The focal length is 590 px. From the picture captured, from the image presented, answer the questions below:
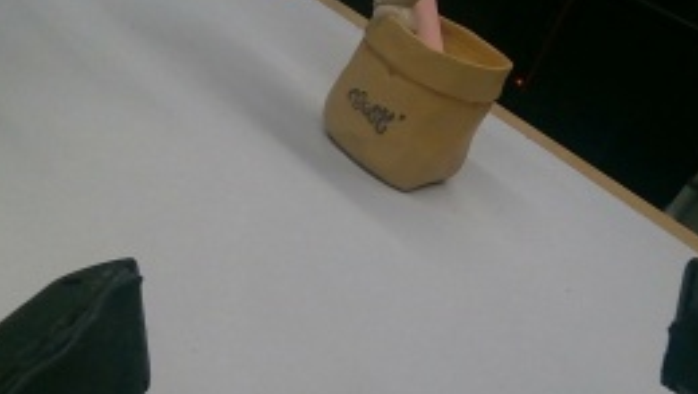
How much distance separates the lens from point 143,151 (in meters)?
0.267

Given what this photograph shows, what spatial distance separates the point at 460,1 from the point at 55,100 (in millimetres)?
1681

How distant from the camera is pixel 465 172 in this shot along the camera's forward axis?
371 mm

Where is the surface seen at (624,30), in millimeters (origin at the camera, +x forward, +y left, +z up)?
(1689, -786, 473)

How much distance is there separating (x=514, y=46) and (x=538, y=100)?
193 millimetres

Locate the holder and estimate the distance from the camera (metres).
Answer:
(412, 103), 0.296 metres

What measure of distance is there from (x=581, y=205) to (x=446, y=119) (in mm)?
149

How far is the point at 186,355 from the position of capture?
18.0 centimetres

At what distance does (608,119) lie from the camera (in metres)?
1.698

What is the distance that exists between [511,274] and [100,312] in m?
0.241

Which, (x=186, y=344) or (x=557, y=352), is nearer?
(x=186, y=344)

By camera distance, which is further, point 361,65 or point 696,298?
point 361,65

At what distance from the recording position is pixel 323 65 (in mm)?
444

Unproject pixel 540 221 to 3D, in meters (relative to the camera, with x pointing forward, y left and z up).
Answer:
(0.350, -0.116, -0.015)

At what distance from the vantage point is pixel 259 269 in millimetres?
226

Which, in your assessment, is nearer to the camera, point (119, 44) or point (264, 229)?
point (264, 229)

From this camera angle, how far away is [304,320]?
211 mm

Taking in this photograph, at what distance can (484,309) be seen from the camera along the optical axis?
0.834 feet
